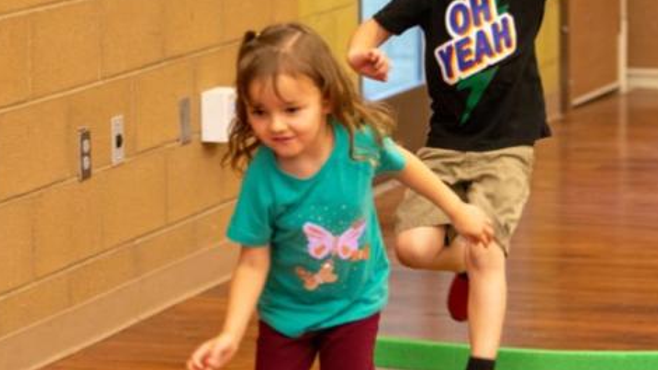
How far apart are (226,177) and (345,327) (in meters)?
2.29

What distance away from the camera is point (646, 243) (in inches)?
234

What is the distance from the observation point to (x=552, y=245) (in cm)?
594

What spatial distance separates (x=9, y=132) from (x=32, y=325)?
45cm

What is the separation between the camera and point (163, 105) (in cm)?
518

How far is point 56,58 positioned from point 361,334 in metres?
1.58

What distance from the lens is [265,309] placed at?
11.0 ft

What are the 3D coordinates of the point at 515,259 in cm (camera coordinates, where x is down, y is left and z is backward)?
(21, -51, -576)

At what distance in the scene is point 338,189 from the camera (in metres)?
3.23

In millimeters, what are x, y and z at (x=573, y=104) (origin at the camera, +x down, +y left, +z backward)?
(-324, -984, -8458)

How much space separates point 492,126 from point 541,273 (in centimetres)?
176

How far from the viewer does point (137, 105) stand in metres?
5.06

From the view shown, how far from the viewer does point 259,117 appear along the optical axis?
314cm

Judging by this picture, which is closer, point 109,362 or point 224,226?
point 109,362

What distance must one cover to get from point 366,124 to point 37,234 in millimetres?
1553

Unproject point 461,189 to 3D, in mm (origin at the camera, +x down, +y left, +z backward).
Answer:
(9, -245, -3899)

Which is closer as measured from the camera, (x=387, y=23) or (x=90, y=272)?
(x=387, y=23)

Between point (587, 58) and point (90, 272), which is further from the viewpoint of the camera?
point (587, 58)

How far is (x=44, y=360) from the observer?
15.5 feet

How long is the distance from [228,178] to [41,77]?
107 cm

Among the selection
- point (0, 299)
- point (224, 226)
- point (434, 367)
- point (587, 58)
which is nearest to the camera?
point (434, 367)

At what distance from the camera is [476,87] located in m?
3.85

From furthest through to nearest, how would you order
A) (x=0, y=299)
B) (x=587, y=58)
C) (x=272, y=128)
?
1. (x=587, y=58)
2. (x=0, y=299)
3. (x=272, y=128)
